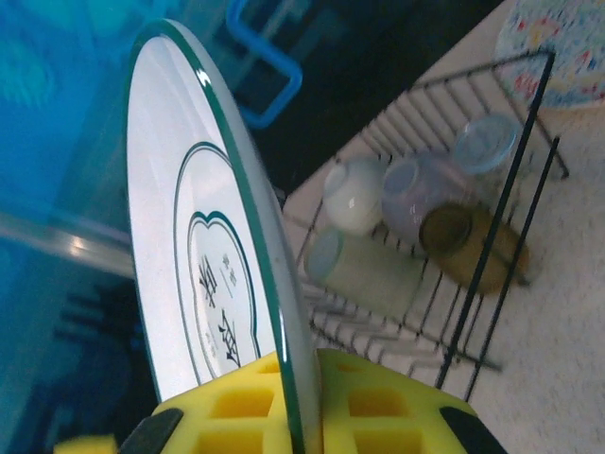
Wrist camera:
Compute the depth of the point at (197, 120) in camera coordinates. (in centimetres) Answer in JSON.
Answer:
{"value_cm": 13}
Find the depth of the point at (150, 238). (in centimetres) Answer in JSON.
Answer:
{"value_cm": 21}
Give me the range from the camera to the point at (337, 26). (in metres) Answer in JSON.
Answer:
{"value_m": 0.53}
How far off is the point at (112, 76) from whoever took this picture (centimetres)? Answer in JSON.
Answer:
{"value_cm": 58}
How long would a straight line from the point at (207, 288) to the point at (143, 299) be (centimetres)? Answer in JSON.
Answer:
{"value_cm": 8}
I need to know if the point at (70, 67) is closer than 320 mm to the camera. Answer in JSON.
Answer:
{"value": false}
